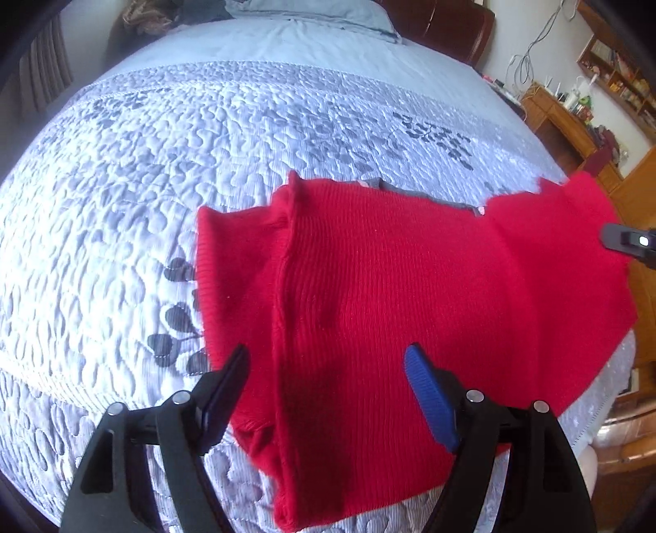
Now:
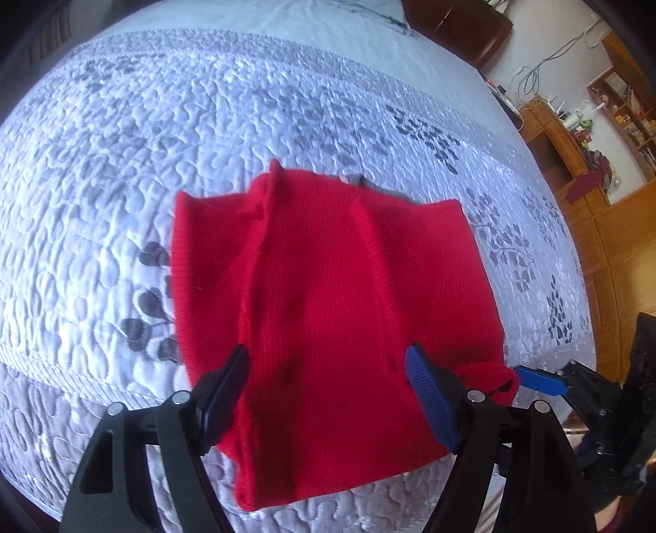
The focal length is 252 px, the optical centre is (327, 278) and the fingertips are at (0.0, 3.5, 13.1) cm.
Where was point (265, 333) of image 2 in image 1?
[300, 340]
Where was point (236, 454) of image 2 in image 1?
[275, 470]
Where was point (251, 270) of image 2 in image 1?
[280, 277]
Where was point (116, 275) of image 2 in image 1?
[141, 293]
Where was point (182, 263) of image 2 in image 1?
[208, 275]
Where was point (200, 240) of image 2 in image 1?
[226, 252]
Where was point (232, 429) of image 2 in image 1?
[270, 444]
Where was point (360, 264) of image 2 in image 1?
[392, 263]
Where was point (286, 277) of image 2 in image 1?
[317, 282]
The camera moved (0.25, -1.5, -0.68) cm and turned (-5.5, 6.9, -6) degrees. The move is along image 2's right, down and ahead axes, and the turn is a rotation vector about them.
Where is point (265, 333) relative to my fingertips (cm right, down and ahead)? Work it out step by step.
In image 1: (300, 340)
Lens distortion: small
With the camera's turn undone = (300, 340) rotated by (5.5, -6.9, 6) degrees = (264, 311)
Disparity in y = 311 − 333 = -22 px
Pixels from centre = 311 − 278 = 33 px
Depth = (focal length × move down − pixels from centre × move ahead) ÷ disparity = (252 × (-1.5) − 33 × (-0.68)) ÷ (-22) = (-378 − (-22.44)) ÷ (-22) = -355.56 ÷ (-22) = 16.2 cm
Right of the camera ≈ -4.2 cm
Down from the camera ≈ 3.6 cm
Offset = (right, down, depth) − fingertips = (-4.2, 3.6, 16.2) − (0.0, 3.5, 13.1) = (-4.2, 0.1, 3.1) cm
Between the fingers? no
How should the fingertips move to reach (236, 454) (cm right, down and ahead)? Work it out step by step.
In image 1: (275, 470)
Lens distortion: too large to triangulate
Depth ≈ 11.4 cm
Right of the camera ≈ -5.3 cm
Down from the camera ≈ 10.3 cm
Offset = (right, down, depth) − fingertips = (-5.3, 10.3, 11.4) − (0.0, 3.5, 13.1) = (-5.3, 6.8, -1.7) cm
Between the fingers? no
